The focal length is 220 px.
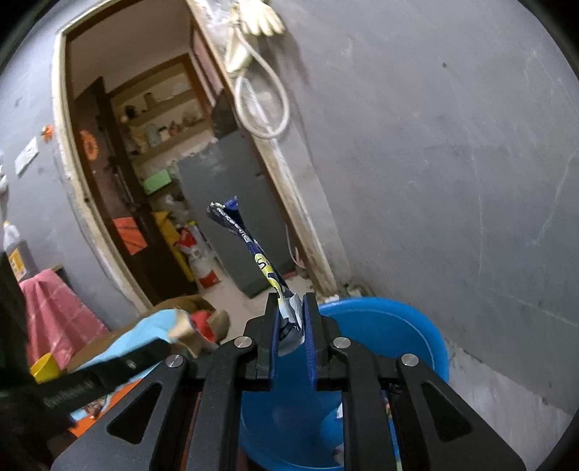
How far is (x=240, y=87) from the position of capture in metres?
0.54

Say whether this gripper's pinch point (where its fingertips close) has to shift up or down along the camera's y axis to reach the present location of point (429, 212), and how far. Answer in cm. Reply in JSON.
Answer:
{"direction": "up", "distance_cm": 10.1}

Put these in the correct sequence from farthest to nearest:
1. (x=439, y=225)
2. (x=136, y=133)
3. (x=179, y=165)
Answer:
(x=136, y=133) → (x=179, y=165) → (x=439, y=225)

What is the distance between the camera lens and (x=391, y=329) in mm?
274

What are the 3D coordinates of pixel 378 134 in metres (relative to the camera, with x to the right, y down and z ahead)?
(0.208, -0.245, 0.436)

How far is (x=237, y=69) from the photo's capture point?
0.52 meters

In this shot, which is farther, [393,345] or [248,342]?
[393,345]

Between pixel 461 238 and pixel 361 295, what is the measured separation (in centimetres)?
54.8

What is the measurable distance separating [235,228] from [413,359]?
127 mm

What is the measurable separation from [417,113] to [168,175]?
1796 millimetres

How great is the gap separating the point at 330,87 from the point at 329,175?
1.035 feet

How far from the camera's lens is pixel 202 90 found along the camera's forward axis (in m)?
1.57

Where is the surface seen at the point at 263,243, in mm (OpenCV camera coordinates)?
(-129, 10, 1213)

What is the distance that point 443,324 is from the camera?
0.51 meters

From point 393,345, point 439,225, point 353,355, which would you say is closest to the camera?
point 353,355

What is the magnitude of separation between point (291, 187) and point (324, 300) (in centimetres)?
51.0

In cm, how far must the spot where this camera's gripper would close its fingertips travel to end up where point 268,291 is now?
119.9

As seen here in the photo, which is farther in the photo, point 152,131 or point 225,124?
point 152,131

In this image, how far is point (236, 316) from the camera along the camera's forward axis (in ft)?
3.90

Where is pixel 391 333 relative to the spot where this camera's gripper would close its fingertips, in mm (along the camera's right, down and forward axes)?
(148, 95, 147)

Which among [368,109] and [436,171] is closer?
[436,171]

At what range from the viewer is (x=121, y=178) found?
47.05 inches

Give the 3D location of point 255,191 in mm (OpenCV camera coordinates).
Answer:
(-166, -264, 1134)

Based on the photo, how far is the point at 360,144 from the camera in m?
0.51

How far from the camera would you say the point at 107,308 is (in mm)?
619

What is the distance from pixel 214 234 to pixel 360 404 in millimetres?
1137

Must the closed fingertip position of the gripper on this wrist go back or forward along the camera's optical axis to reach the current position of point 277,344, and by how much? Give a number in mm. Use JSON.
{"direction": "back", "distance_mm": 50}
